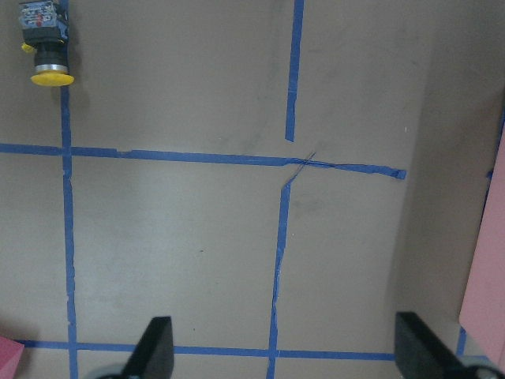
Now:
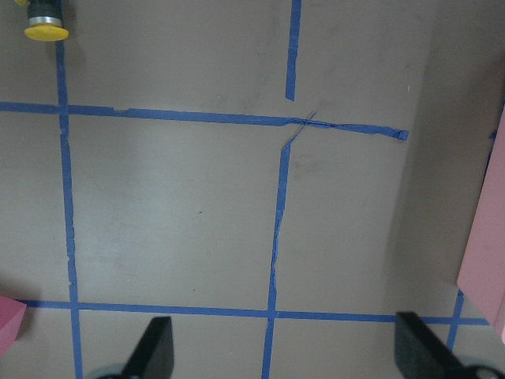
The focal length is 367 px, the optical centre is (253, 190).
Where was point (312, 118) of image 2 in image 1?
[311, 159]
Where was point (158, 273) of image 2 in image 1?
[159, 312]
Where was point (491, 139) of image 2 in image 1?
[488, 177]
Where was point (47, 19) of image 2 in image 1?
[53, 66]
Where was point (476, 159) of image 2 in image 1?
[474, 198]
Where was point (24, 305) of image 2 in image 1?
[22, 346]
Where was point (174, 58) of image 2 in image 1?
[176, 102]
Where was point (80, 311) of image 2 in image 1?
[78, 351]
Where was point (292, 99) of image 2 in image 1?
[291, 140]
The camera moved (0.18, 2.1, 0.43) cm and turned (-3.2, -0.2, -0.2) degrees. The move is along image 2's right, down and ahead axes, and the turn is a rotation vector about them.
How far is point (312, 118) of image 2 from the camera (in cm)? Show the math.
Match in image 1: (311, 159)
Lens distortion: small
Without the rotation = (311, 159) rotated by (3.2, 0.2, 0.2) degrees = (313, 138)
Disparity in y = 138 - 118 = 20 px
Pixels from centre = 138 - 190 = -52 px
Depth = (focal length * move down - pixels from centre * move ahead) / disparity = (367 * 2.1 - (-52) * 0.43) / 20 = (770.7 - (-22.36)) / 20 = 793.06 / 20 = 39.7 cm
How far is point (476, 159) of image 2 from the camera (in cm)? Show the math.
Match in image 1: (474, 198)
Lens distortion: small
Without the rotation = (474, 198) rotated by (3.2, 0.2, 0.2) degrees = (476, 178)
Disparity in y = 178 - 159 = 19 px
Pixels from centre = 178 - 190 = -12 px
Depth = (focal length * move down - pixels from centre * move ahead) / disparity = (367 * 2.1 - (-12) * 0.43) / 19 = (770.7 - (-5.16)) / 19 = 775.86 / 19 = 40.8 cm
